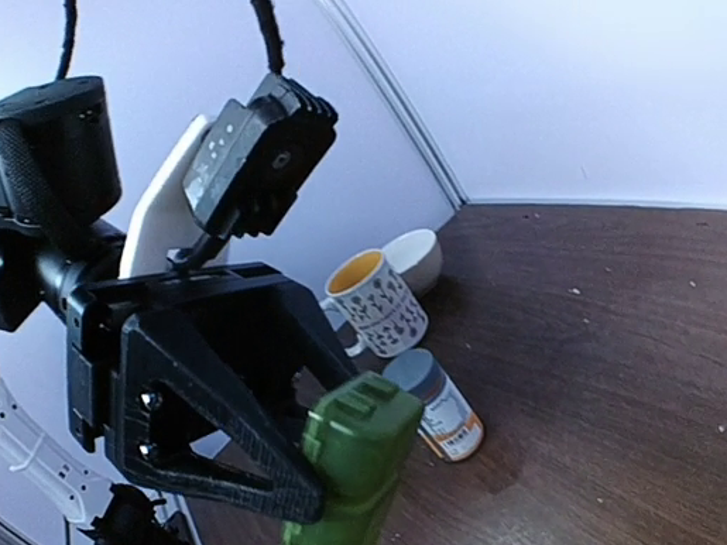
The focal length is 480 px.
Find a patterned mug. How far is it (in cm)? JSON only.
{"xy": [367, 291], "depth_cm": 56.4}
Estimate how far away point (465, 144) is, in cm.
79.7
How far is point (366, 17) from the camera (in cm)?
70.5
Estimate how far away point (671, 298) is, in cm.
43.3
